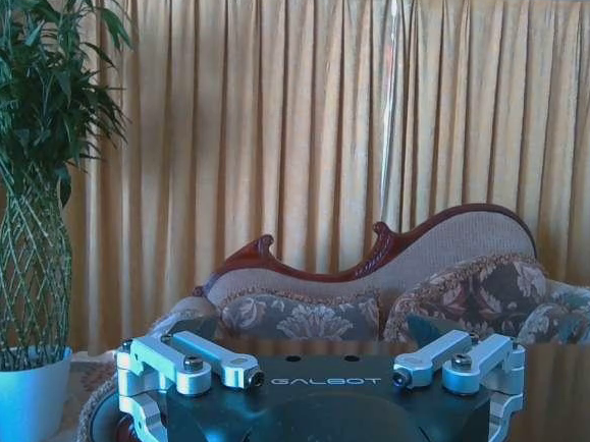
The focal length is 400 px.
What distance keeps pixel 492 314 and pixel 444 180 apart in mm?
1096

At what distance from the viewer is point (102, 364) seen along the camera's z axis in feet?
7.999

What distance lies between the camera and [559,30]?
2.550 meters

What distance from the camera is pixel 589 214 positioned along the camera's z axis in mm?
2622

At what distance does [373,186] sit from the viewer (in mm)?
2487

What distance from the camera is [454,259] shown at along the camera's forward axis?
1901 mm

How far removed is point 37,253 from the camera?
1.676m

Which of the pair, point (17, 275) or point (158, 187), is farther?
point (158, 187)

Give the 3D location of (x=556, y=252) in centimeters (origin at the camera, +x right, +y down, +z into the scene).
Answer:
(169.9, 20.2, 258.7)

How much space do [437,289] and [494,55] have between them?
1.688 metres

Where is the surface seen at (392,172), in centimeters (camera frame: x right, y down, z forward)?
(60.4, -29.9, 248.8)

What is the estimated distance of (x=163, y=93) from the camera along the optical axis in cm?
238.2

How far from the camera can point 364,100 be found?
244.8cm

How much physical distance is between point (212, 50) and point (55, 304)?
162.5 centimetres

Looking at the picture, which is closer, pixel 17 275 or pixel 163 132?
pixel 17 275

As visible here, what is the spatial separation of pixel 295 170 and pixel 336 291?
2.926ft

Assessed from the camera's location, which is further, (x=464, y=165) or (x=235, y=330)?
(x=464, y=165)

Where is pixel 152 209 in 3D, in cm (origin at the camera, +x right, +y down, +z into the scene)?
(-86.6, -7.1, 243.0)

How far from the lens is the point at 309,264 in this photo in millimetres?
2489

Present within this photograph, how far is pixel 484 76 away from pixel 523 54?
28.0cm

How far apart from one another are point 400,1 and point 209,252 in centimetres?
192.8
